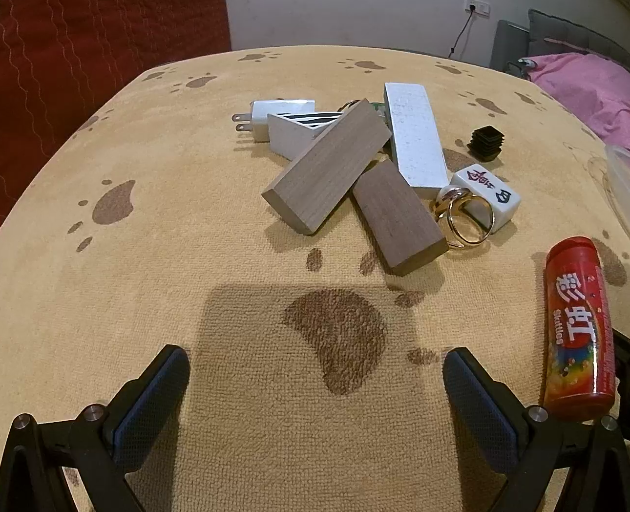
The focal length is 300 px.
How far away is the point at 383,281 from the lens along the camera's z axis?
0.13m

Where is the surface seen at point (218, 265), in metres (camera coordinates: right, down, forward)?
(-0.046, 0.004, 0.139)

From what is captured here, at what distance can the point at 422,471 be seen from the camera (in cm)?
8.2

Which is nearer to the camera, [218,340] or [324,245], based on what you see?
[218,340]

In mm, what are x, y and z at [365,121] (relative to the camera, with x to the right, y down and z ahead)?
(30, -79, 164)

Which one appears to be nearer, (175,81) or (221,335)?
(221,335)

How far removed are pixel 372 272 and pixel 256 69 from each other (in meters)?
0.34

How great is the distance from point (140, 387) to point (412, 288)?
0.380 feet

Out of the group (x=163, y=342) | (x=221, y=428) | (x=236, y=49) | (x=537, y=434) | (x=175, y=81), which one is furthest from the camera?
(x=236, y=49)

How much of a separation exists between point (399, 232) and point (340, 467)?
10.1 cm

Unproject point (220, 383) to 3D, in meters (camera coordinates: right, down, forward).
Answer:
(-0.036, 0.049, 0.104)

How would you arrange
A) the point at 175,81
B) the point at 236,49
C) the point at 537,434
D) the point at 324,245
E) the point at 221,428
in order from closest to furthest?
1. the point at 537,434
2. the point at 221,428
3. the point at 324,245
4. the point at 175,81
5. the point at 236,49

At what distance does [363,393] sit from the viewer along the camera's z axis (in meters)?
0.10

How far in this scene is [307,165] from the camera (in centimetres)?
14.3

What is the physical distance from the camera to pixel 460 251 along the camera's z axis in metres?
0.14

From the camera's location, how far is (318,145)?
0.479ft

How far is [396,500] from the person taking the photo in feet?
0.25

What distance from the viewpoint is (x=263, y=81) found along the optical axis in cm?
29.8

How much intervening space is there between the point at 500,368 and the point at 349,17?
174.1 centimetres

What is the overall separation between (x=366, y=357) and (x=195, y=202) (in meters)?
0.13

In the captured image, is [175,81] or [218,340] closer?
[218,340]

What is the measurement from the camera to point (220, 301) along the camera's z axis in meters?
0.13

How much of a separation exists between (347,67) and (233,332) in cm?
35.3
